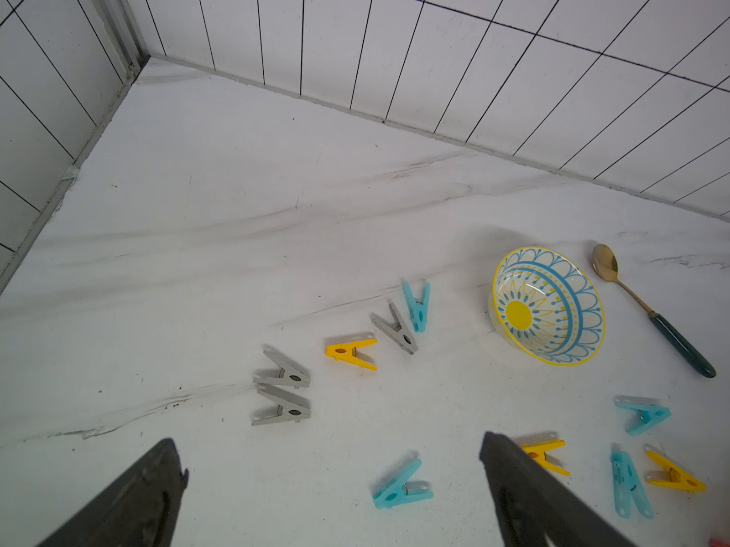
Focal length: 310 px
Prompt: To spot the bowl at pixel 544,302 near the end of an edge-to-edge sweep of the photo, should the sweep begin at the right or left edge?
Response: left

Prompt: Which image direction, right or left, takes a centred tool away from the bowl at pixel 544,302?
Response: left

